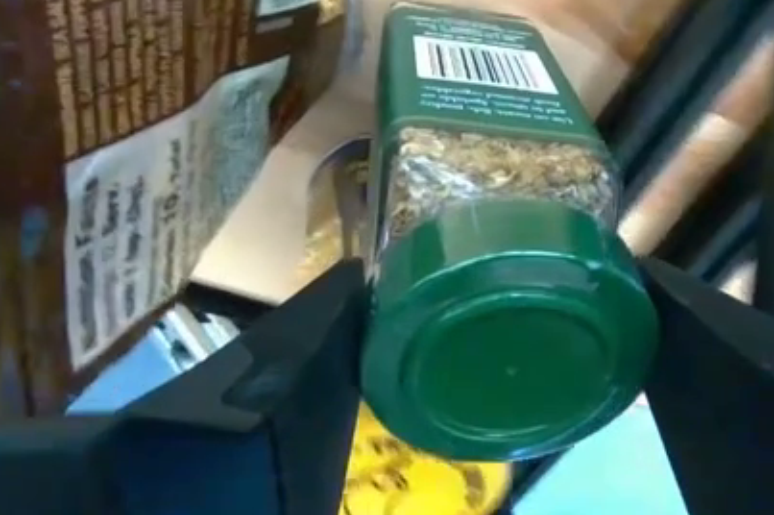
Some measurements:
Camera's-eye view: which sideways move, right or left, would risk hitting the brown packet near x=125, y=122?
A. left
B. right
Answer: A
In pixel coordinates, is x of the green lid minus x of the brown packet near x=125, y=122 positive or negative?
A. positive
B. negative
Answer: A
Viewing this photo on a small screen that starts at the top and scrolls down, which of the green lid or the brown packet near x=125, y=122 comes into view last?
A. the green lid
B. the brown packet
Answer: A
